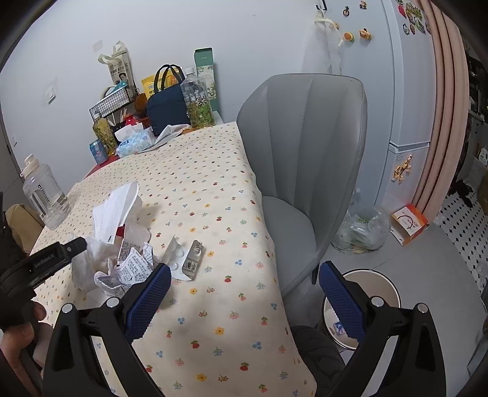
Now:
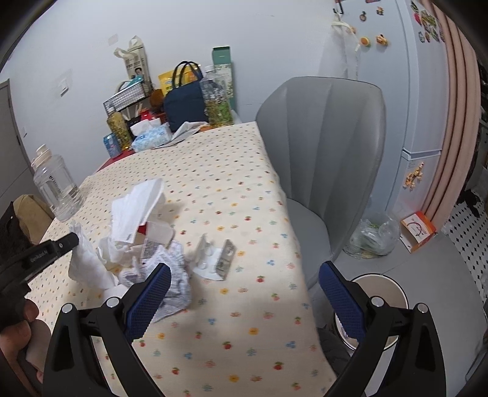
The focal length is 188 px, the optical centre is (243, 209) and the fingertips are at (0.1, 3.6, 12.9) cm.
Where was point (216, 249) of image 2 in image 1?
[187, 250]
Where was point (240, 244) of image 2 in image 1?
[210, 244]
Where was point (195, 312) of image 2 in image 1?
[166, 312]
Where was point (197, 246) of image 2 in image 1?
[168, 248]
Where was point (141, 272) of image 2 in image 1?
[116, 273]
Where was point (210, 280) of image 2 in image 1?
[181, 281]
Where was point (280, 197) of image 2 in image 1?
[254, 196]
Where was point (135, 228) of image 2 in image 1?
[114, 232]
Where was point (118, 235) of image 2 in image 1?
[99, 239]
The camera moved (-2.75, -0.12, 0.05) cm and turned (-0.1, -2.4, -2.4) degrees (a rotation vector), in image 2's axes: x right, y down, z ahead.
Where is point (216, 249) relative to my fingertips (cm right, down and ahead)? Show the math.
Same point in image 1: (187, 250)
Lens distortion: too large to triangulate
Estimated depth ≈ 21.4 cm
Right of the camera ≈ -3.2 cm
Down from the camera ≈ 4.7 cm
From the fingertips = (right, down, depth) − fingertips = (-3.2, 4.7, 21.4) − (0.1, 3.6, 12.9) = (-3.3, 1.1, 8.5) cm
Between the fingers? no
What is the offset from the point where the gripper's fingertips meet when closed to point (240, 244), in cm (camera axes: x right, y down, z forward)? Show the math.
Same point in image 1: (210, 244)
Lens distortion: small
With the camera's turn undone = (210, 244) rotated by (0.1, 2.4, 2.4) degrees = (217, 242)
Disparity in x = 217 − 240 = -23 px
Pixels from centre = 217 − 243 = -26 px
Depth = (focal length × move right − pixels from centre × move ahead) ÷ disparity = (188 × (-2.75) − (-26) × 0.05) ÷ (-23) = (-517 − (-1.3)) ÷ (-23) = -515.7 ÷ (-23) = 22.4 cm
Right of the camera = (x − centre x) × depth ÷ focal length = (240 − 243) × 22.4 ÷ 188 = -0.4 cm
Down from the camera = (y − centre y) × depth ÷ focal length = (244 − 209) × 22.4 ÷ 188 = 4.2 cm
From the fingertips = (right, down, depth) − fingertips = (-0.4, 4.2, 22.4) − (0.1, 3.6, 12.9) = (-0.5, 0.6, 9.5) cm
Between the fingers? no
